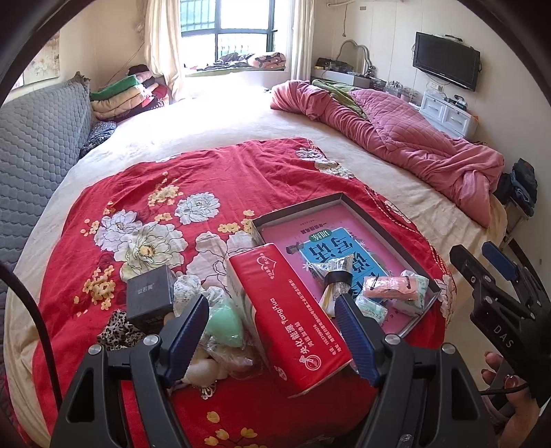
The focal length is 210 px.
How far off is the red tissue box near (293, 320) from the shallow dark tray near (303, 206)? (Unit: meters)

Looks like 0.268 m.

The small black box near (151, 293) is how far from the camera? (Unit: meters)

Somewhere near 0.243 m.

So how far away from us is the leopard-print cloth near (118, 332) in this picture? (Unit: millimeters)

Looks like 233 mm.

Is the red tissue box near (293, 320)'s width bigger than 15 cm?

no

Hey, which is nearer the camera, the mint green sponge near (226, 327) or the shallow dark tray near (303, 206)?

The mint green sponge is nearer the lens.

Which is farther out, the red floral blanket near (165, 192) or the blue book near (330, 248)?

The red floral blanket is the farther one.

